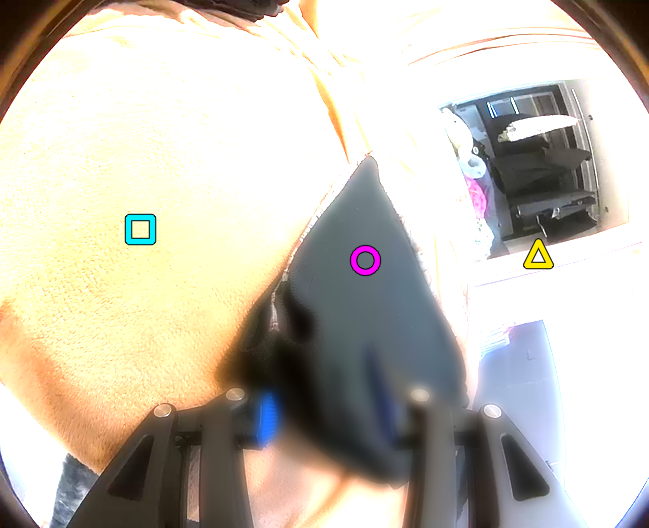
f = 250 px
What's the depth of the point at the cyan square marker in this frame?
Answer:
about 73mm
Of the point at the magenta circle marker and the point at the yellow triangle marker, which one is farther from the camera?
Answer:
the point at the yellow triangle marker
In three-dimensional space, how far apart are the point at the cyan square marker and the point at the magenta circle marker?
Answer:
about 180mm
